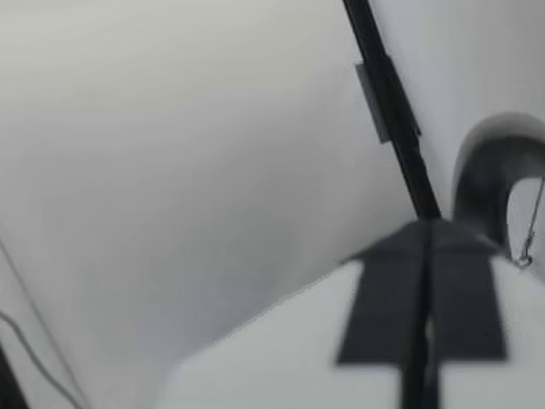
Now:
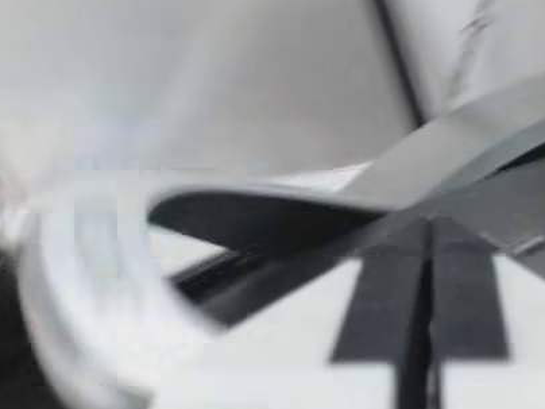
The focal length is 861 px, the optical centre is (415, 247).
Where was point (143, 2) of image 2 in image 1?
[233, 265]
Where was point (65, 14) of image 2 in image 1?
[166, 278]
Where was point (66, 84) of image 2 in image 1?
[162, 339]
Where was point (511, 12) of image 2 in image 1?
out of view
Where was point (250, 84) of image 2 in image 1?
hidden
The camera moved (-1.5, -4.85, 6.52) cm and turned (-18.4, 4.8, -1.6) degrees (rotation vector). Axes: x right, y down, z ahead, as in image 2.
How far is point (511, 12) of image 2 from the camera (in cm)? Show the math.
Same point in image 1: out of view, so can't triangulate
Depth ≈ 59.1 cm
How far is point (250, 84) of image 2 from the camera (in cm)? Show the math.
Same point in image 1: hidden, so can't triangulate
Depth ≈ 86.4 cm
